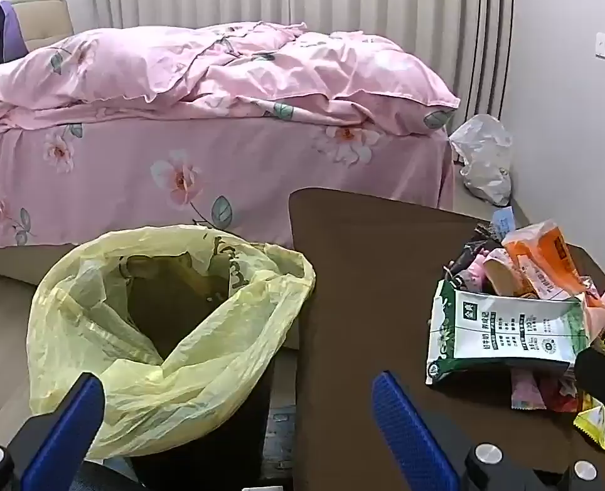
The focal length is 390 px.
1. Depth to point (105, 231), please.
Maybe 79.4cm.
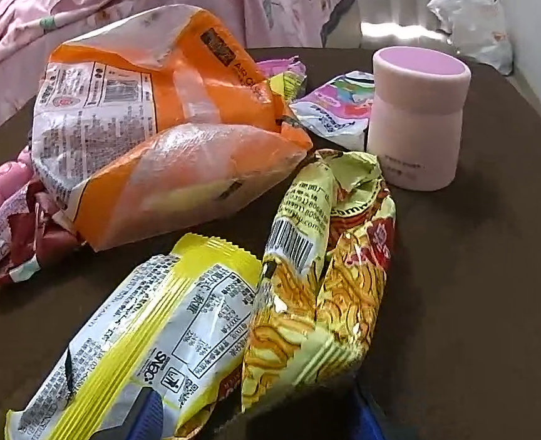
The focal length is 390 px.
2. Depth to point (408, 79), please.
Maybe 16.3cm.
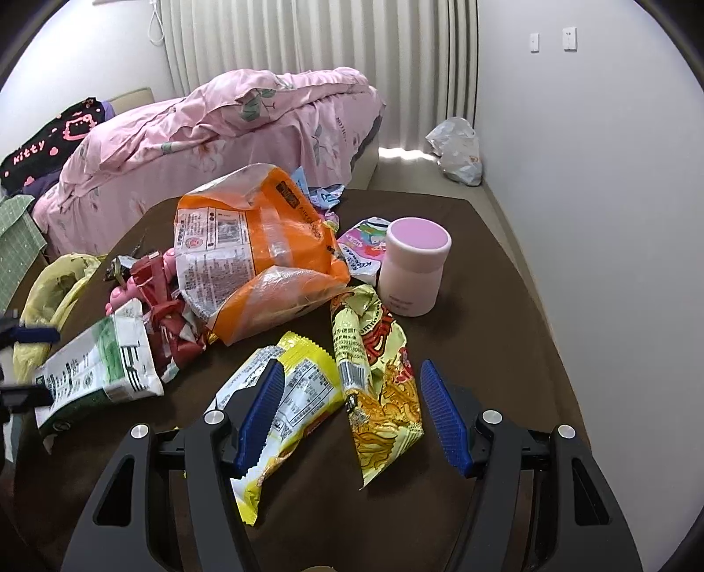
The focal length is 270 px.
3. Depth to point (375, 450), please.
Maybe 12.4cm.
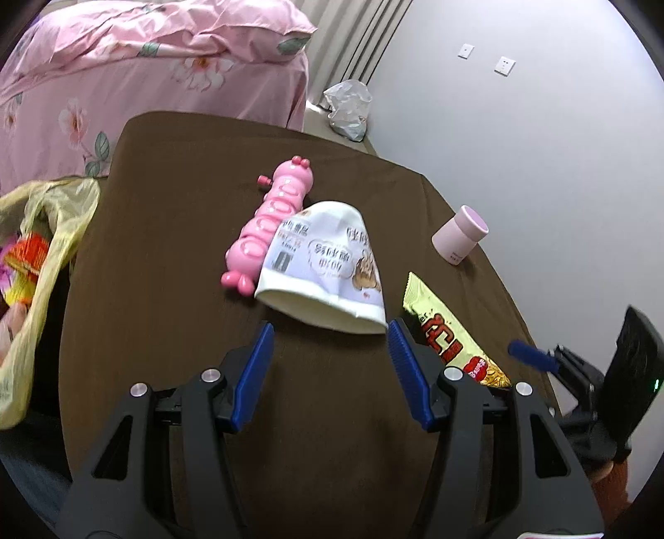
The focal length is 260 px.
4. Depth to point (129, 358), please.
Maybe 9.8cm.
